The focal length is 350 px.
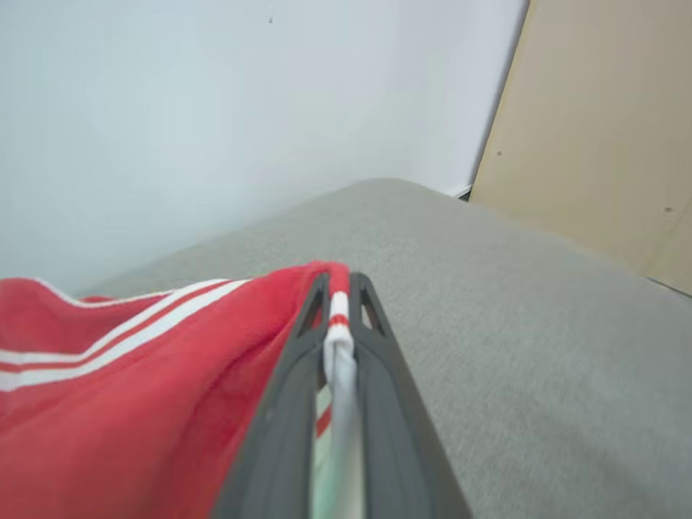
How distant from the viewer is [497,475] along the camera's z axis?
221mm

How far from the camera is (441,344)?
1.005 ft

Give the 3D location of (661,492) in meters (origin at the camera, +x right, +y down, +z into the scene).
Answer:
(0.198, 0.147, 0.221)

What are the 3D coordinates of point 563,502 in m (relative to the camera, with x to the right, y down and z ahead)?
(0.130, 0.145, 0.214)

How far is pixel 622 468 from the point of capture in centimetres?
23.3

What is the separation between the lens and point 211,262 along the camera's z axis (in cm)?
36.1

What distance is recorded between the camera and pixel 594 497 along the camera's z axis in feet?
0.712

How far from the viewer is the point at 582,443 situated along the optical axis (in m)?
0.247

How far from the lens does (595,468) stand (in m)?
0.232

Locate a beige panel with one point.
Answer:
(652, 130)

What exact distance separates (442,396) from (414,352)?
0.138 ft

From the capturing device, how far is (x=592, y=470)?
23.1 cm
